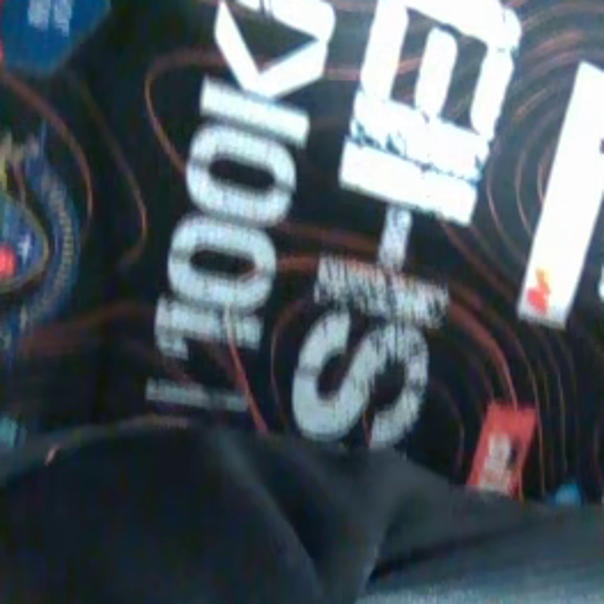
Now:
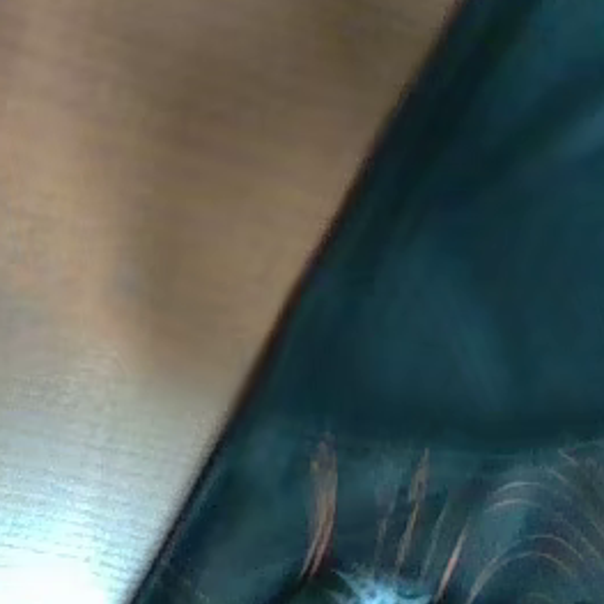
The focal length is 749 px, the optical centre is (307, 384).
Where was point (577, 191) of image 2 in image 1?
out of view
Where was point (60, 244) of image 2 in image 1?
out of view
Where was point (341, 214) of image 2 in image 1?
out of view
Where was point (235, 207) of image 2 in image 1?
out of view
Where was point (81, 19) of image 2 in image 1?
out of view
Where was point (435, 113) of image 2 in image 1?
out of view
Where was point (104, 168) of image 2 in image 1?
out of view
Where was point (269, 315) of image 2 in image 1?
out of view
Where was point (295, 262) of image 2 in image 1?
out of view
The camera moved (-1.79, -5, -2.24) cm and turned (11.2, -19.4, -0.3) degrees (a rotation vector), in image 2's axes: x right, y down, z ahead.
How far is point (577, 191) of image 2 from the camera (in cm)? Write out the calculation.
Match in image 1: out of view, so can't triangulate
Depth by eye ≈ 22.3 cm
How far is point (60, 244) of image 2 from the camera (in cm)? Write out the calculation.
Match in image 1: out of view, so can't triangulate
Depth by eye ≈ 19.9 cm
